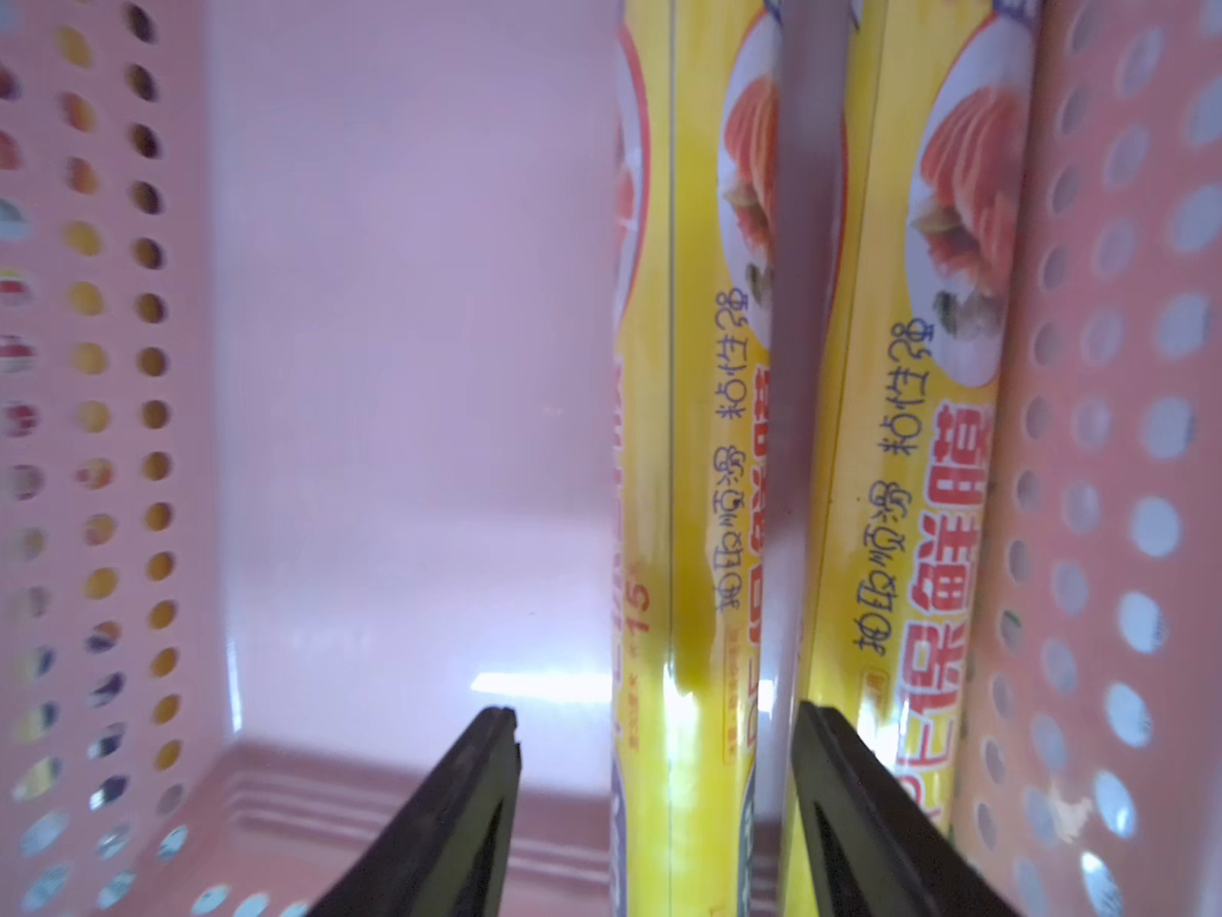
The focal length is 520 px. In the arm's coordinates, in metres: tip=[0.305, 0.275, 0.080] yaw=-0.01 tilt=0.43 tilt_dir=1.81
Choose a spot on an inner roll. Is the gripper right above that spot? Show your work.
Inner roll: pixel (690, 396)
Spot straight below the gripper: (666, 683)
Error right in the picture ≈ 0.005 m
Error up in the picture ≈ 0.061 m
Picture right, in the arm's axes = (cos(yaw), sin(yaw)) = (cos(-0.01), sin(-0.01)) = (1.000, -0.010)
Picture up, in the arm's axes = (-sin(yaw), cos(yaw)) = (0.010, 1.000)
Move = error right * picture right + error up * picture up = 0.005 * (1.000, -0.010) + 0.061 * (0.010, 1.000) = (0.006, 0.061) m
Target = tip + move = (0.305, 0.275) + (0.006, 0.061) = (0.311, 0.336) m
Distance to move = sqrt(0.006^2 + 0.061^2) = 0.061 m
Lined up (within 0.02 m)? 0.061 >= 0.02, so no
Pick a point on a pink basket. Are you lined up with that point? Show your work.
Pink basket: pixel (70, 396)
Spot straight below the gripper: (666, 683)
Error right in the picture ≈ -0.162 m
Error up in the picture ≈ 0.061 m
Picture right, in the arm's axes = (cos(yaw), sin(yaw)) = (cos(-0.01), sin(-0.01)) = (1.000, -0.010)
Picture up, in the arm's axes = (-sin(yaw), cos(yaw)) = (0.010, 1.000)
Move = error right * picture right + error up * picture up = -0.162 * (1.000, -0.010) + 0.061 * (0.010, 1.000) = (-0.161, 0.063) m
Target = tip + move = (0.305, 0.275) + (-0.161, 0.063) = (0.144, 0.338) m
Distance to move = sqrt((-0.161)^2 + 0.063^2) = 0.173 m
Lined up (within 0.02 m)? 0.173 >= 0.02, so no
